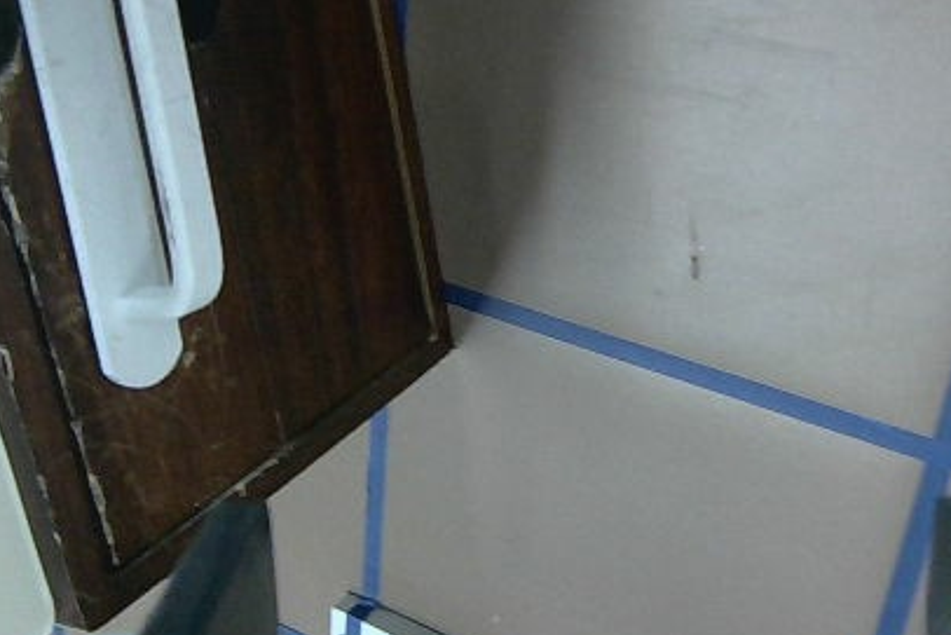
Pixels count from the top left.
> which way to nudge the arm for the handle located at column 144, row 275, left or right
left
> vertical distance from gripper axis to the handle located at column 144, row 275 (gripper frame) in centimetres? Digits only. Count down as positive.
-0.1
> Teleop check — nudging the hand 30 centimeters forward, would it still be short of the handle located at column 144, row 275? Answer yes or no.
No
